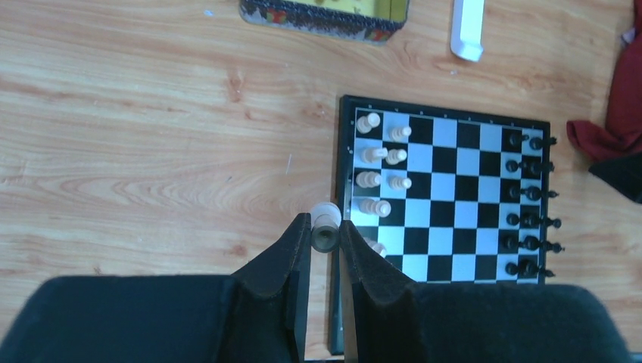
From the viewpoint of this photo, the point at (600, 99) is 46.6 centimeters away.
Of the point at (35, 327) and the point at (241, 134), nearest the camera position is the point at (35, 327).
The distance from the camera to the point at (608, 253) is 46.8 centimeters.
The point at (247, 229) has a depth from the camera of 34.1 centimeters.
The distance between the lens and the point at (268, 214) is 34.7 centimeters.
